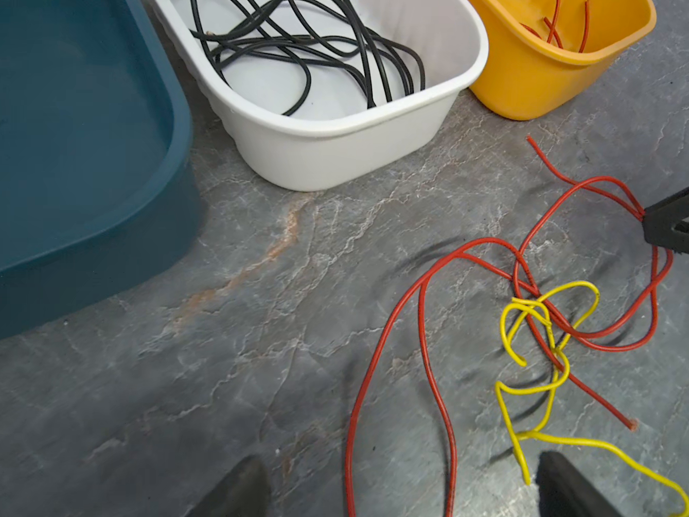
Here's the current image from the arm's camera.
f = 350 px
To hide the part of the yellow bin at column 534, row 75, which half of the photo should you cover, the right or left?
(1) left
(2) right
2
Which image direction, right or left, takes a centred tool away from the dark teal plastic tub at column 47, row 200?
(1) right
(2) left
1
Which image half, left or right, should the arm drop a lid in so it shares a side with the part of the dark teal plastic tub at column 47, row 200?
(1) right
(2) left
2
